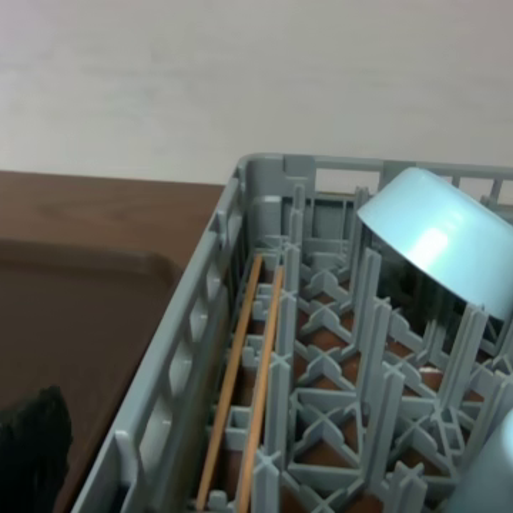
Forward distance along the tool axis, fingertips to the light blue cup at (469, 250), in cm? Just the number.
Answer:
16
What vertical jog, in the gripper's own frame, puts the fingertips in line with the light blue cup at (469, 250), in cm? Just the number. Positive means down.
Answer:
3
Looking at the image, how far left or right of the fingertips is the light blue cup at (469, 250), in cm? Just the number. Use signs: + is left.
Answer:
-10
